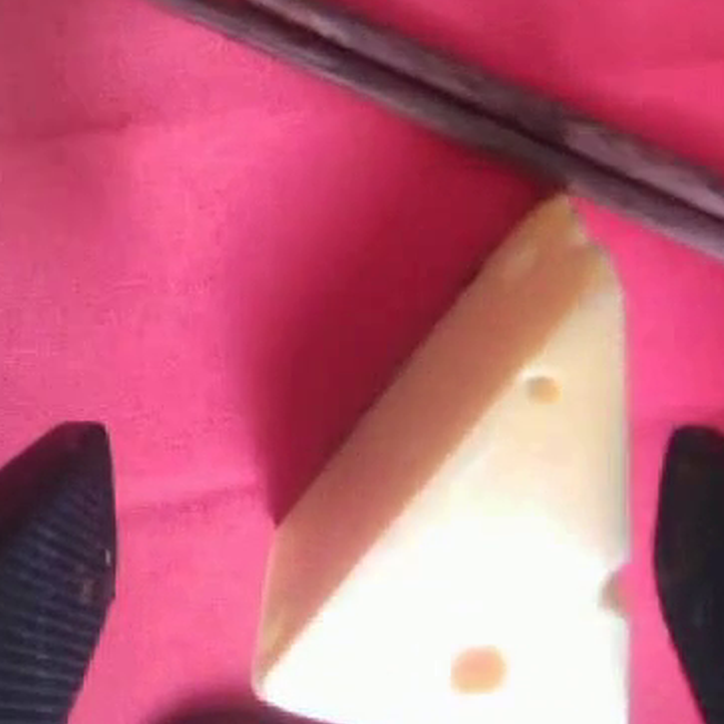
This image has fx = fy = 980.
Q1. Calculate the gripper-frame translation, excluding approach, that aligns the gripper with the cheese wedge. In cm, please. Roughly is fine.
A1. 1 centimeter right, then 0 centimeters down.

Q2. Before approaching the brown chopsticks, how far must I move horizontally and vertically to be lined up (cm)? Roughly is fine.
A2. 2 centimeters right, then 4 centimeters up.

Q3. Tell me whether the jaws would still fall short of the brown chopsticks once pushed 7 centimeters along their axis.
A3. No.

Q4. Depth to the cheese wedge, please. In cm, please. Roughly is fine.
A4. 12 centimeters.

